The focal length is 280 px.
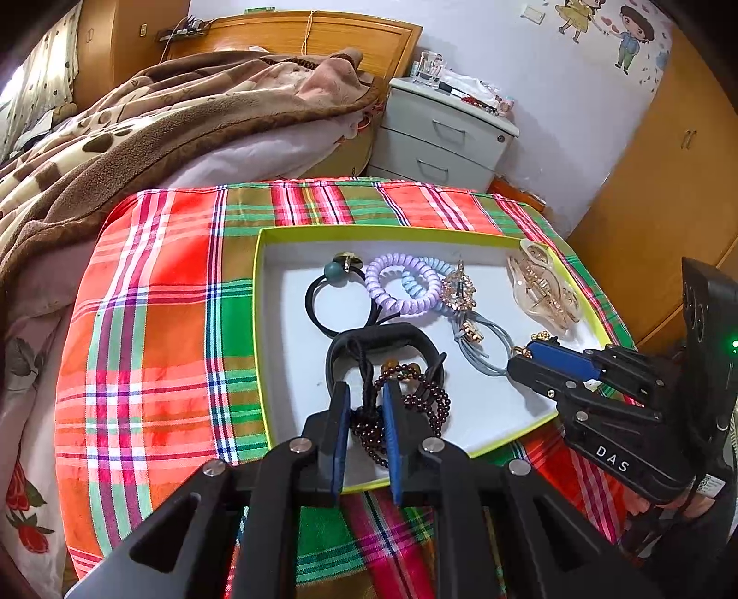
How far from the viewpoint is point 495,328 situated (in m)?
0.20

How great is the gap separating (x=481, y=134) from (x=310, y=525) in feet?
2.98

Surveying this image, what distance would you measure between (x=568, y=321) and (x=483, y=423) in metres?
0.13

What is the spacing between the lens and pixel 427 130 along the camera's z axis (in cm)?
69.1

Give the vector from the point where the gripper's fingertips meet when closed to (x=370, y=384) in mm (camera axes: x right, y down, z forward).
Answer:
(3, -2, 6)

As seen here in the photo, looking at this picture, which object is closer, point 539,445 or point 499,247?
point 539,445

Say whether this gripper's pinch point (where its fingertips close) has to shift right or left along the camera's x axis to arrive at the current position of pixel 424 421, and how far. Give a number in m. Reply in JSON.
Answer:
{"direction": "right", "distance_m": 0.021}

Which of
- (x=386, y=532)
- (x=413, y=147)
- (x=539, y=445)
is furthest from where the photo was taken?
(x=413, y=147)

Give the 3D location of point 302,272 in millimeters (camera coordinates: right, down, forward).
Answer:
(-42, -30, 188)

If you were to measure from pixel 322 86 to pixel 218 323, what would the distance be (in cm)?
72.6

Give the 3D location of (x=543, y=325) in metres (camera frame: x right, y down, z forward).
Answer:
(0.160, 0.008, 0.219)

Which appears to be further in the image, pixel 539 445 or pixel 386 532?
pixel 539 445

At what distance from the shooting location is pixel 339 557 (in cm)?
9.5

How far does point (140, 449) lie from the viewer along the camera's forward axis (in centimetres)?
9.8

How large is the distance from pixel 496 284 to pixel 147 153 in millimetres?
454

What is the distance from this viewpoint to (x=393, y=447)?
0.258 ft

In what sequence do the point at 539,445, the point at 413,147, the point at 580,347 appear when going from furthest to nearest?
1. the point at 413,147
2. the point at 580,347
3. the point at 539,445

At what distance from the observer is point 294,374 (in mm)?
146

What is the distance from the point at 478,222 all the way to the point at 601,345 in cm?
18.7

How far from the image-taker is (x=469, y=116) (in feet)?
2.03

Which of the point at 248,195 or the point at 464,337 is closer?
the point at 464,337

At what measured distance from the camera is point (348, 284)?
0.19 m

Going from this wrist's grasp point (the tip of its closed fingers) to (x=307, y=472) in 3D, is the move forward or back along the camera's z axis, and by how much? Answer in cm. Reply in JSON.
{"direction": "back", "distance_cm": 6.0}

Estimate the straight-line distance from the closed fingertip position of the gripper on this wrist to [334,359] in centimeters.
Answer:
2.3

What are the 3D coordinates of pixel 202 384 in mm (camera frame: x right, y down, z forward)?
(-86, 35, 129)

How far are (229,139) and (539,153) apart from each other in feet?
4.11

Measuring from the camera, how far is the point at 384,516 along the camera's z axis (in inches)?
4.49
